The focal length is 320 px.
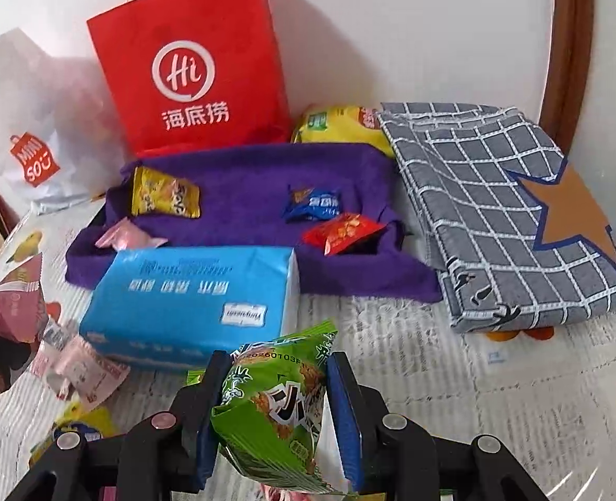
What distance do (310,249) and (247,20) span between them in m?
0.26

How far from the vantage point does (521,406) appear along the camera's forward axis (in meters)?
0.18

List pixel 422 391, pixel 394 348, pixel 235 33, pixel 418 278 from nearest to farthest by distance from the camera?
pixel 422 391, pixel 394 348, pixel 418 278, pixel 235 33

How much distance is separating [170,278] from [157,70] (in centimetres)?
28.7

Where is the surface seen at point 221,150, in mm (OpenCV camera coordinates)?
(-113, -135, 403)

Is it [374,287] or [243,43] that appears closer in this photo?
[374,287]

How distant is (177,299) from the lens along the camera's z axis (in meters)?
0.20

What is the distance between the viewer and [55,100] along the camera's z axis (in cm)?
30.7

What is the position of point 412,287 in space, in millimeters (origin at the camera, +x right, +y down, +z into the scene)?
(86, 29, 254)

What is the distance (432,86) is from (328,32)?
0.18 metres

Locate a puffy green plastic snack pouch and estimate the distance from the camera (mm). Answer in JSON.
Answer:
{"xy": [278, 420], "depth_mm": 88}

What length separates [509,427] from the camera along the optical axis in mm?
170

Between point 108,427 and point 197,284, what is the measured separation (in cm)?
11.9

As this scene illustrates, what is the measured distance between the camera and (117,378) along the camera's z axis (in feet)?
0.64

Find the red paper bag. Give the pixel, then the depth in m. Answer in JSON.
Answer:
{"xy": [194, 70], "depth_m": 0.329}

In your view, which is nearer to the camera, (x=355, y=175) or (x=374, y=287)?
(x=374, y=287)

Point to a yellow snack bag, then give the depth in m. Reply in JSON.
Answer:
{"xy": [338, 125], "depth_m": 0.411}

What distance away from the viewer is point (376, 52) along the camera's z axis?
0.41m

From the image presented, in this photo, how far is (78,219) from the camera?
0.39m

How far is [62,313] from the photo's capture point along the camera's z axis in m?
0.27
